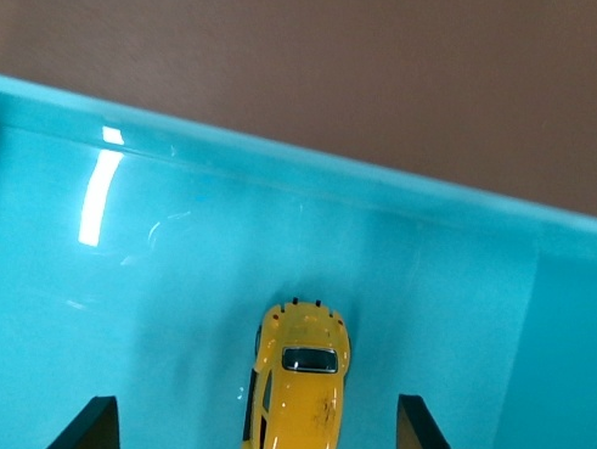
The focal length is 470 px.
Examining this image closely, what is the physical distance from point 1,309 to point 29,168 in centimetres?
7.0

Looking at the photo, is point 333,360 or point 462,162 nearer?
point 333,360

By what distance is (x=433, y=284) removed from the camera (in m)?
0.259

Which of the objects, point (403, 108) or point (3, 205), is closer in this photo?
point (3, 205)

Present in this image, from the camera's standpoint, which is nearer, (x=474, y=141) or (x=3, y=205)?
(x=3, y=205)

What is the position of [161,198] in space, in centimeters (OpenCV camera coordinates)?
(-6.7, -1.3, 22.9)

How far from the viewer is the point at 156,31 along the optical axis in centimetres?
22.4

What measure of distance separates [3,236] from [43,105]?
0.104 m

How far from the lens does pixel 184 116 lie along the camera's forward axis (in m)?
0.229

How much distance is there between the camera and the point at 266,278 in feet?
0.797

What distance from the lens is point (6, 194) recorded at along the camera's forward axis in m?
0.217

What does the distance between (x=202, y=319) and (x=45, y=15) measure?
0.162 meters

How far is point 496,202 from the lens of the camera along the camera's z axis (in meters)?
0.155

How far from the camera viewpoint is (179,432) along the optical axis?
0.243 metres

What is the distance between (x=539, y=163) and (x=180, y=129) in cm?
21.1

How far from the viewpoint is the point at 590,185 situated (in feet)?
0.903

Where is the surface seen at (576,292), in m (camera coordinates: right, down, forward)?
(0.141, 0.035, 0.241)
